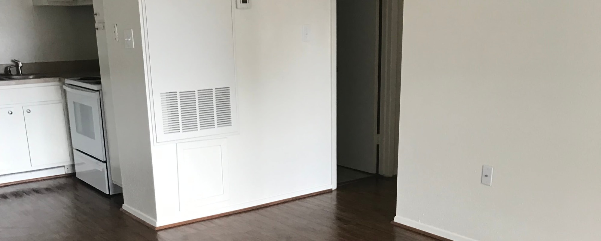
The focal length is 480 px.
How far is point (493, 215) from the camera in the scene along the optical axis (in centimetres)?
255

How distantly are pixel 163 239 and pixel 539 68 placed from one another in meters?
2.24

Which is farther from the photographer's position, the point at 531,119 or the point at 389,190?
the point at 389,190

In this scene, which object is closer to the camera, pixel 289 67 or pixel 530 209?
pixel 530 209

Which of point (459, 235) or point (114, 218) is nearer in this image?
point (459, 235)

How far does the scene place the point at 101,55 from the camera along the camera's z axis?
336 centimetres

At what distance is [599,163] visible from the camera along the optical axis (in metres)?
2.18

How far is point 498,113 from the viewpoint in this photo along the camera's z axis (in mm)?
2457

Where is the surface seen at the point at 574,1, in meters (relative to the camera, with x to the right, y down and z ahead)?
(1.22, -0.53, 2.13)

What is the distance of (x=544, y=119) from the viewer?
90.8 inches

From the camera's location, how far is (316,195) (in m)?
3.61

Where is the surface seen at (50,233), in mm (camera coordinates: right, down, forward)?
(-1546, 699, 2975)

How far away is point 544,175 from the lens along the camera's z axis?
7.68 feet

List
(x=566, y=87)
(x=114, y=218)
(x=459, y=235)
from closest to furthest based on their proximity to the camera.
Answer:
(x=566, y=87)
(x=459, y=235)
(x=114, y=218)

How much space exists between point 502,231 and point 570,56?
0.95 meters

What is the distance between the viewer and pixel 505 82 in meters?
2.41

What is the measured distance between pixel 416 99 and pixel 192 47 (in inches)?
54.0

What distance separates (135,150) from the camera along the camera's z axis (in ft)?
10.1

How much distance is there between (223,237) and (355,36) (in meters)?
2.14

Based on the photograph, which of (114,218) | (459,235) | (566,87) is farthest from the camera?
(114,218)

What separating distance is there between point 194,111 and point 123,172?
773 millimetres

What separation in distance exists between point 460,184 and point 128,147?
208 centimetres

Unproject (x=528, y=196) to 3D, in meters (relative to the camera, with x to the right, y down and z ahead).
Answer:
(1.15, 0.38, 2.41)
